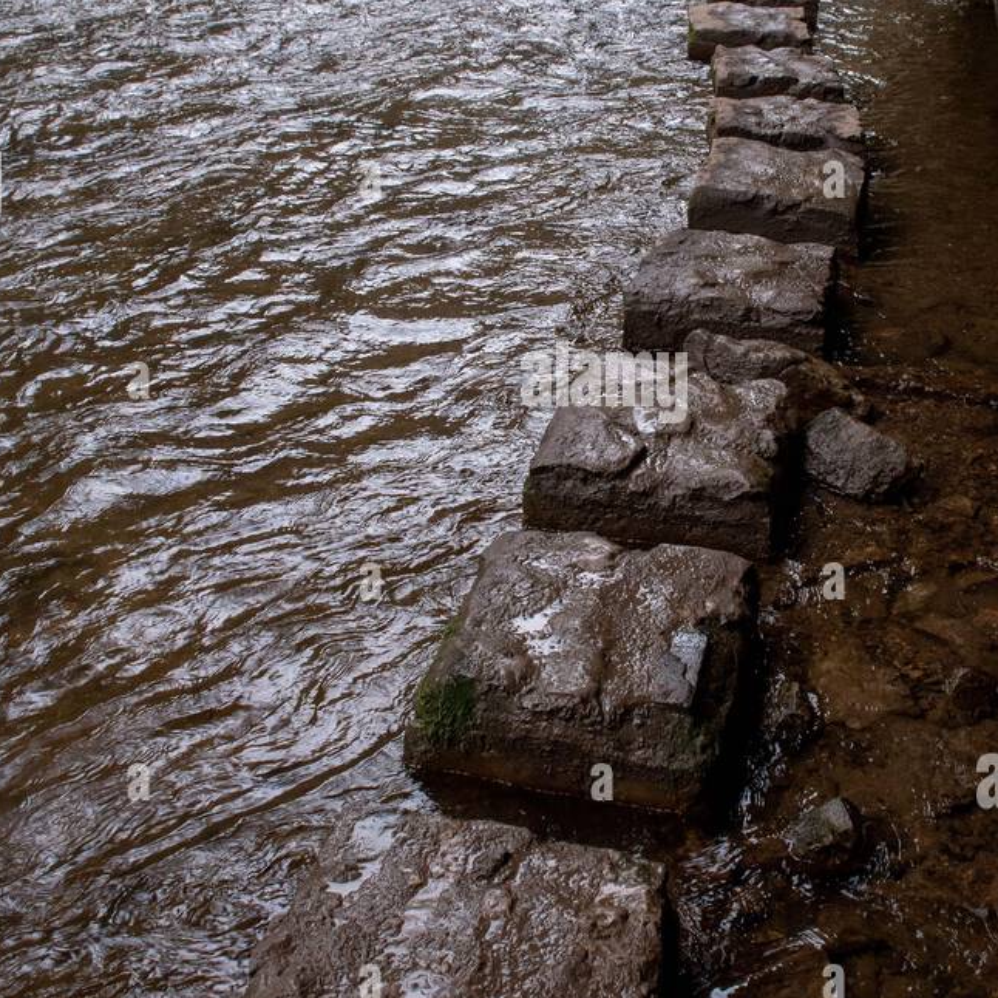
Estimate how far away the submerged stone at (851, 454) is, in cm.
342.8
